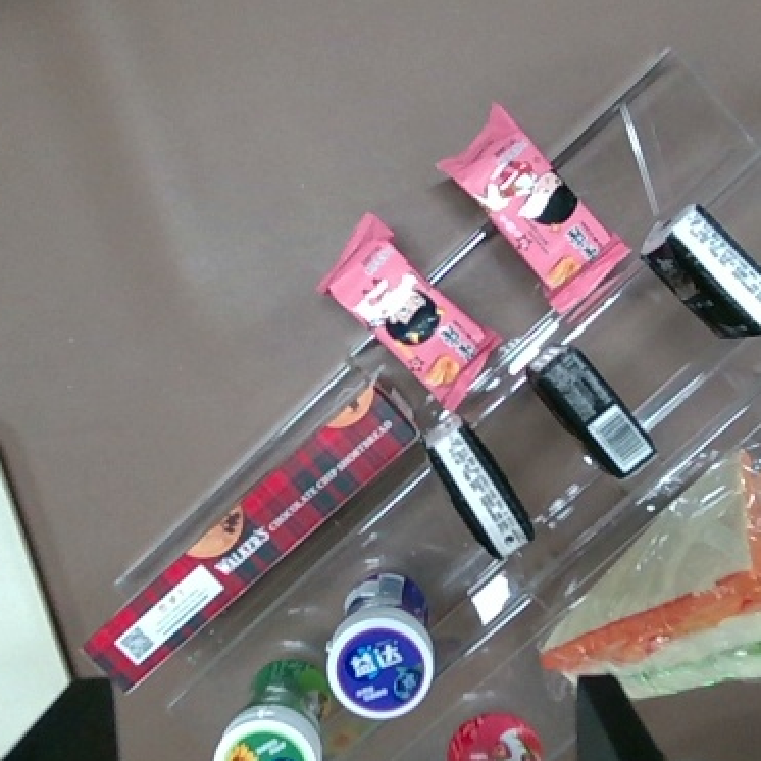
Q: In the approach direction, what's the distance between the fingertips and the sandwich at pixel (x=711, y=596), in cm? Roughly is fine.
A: 17 centimeters
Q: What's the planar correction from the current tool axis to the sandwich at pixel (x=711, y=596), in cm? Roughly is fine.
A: right 14 centimeters, down 4 centimeters
